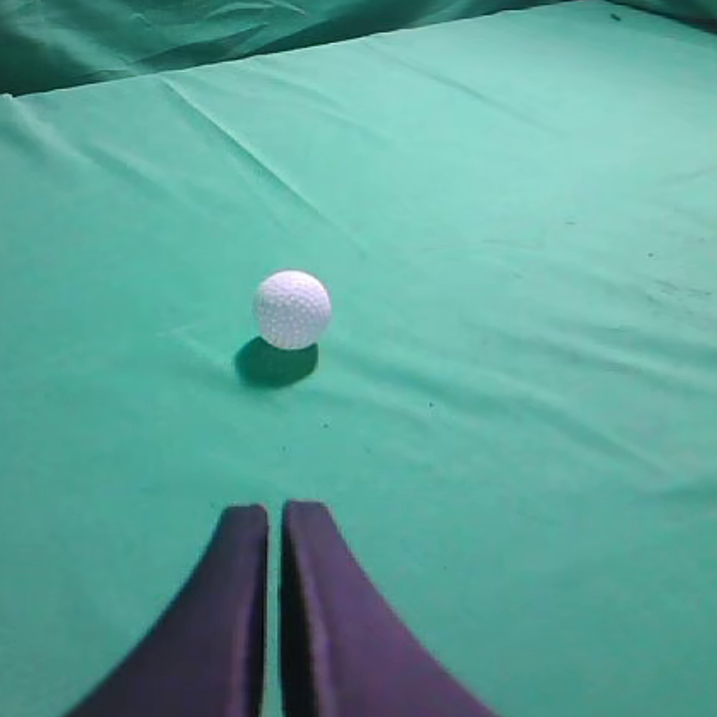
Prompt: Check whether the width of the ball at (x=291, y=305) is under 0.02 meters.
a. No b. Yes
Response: a

